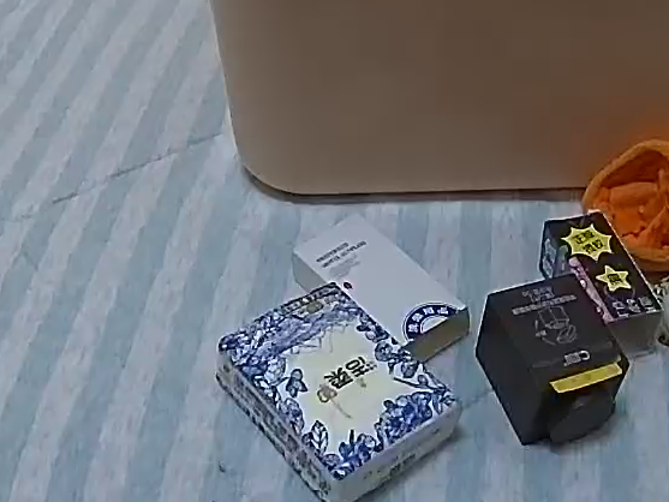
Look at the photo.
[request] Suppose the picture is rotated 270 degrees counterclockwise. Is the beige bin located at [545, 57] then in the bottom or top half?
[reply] bottom
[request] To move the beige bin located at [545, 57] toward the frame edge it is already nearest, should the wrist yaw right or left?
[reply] left
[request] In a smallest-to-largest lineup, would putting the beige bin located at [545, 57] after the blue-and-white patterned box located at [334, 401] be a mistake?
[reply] no
